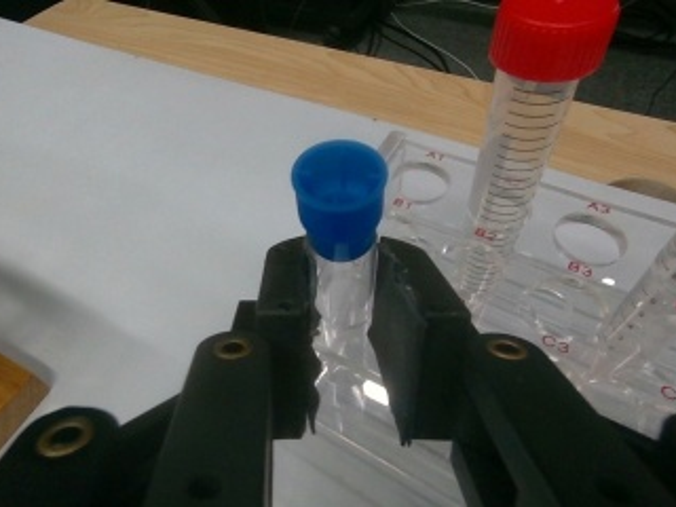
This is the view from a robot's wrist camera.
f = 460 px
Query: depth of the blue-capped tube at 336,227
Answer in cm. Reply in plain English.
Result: Approximately 7.4cm.
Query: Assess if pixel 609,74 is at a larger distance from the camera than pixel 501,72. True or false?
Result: True.
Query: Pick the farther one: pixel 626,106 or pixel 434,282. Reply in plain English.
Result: Probably pixel 626,106.
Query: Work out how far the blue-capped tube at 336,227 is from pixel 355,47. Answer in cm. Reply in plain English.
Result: 160.8cm
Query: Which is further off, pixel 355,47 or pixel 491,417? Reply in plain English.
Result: Pixel 355,47, by depth.
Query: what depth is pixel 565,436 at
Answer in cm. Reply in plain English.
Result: About 5.6cm.
